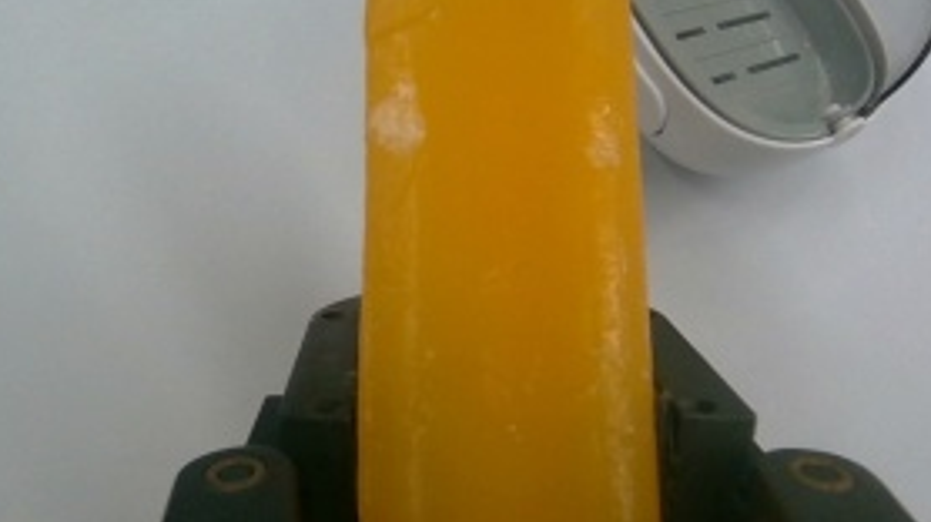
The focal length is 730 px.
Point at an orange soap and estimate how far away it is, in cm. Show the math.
Pixel: (507, 473)
Edge pixels: (363, 317), (644, 312)
Span in pixels = sqrt((644 - 363)^2 + (317 - 312)^2) = 281 px
Actual span ≈ 3.0 cm
Distance from the camera = focal length * actual span / span in pixels = 730 * 3.0 / 281 = 7.8 cm
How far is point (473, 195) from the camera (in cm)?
7.8
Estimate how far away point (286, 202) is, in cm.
22.7
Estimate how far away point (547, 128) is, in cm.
7.8
